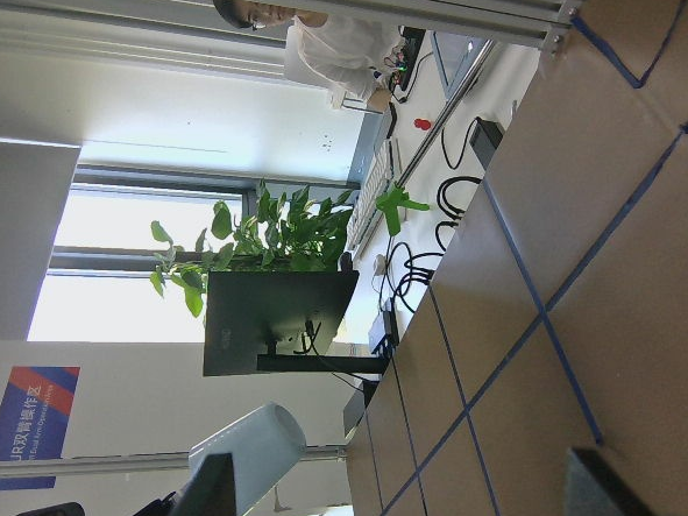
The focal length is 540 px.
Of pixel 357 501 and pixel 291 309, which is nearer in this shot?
pixel 291 309

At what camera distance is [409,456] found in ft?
3.33

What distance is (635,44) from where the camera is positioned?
492 mm

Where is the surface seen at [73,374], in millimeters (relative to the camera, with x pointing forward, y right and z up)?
(2702, -1338, -578)

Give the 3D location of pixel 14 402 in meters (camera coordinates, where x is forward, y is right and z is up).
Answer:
(2.567, -1.552, -0.681)

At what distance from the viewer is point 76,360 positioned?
2750 millimetres

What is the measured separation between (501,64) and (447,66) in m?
0.17

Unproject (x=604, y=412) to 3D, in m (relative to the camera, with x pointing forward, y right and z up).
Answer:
(0.512, 0.253, -0.150)

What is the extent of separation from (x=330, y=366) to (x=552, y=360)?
0.77 m

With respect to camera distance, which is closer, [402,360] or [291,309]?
[402,360]

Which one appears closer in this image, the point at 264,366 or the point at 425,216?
the point at 425,216

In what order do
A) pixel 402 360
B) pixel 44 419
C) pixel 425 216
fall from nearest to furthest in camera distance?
pixel 402 360 < pixel 425 216 < pixel 44 419

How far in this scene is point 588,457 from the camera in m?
0.14

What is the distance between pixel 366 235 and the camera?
5.151 ft

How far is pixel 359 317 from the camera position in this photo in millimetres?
1604

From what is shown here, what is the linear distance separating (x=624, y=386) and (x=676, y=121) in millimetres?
238

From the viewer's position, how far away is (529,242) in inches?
25.60

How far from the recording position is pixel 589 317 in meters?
0.54

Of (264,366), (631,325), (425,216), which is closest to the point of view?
(631,325)

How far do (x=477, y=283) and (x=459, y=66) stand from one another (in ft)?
1.40

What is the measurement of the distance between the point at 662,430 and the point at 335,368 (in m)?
0.92

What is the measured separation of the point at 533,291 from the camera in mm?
636

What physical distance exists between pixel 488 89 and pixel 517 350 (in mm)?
467
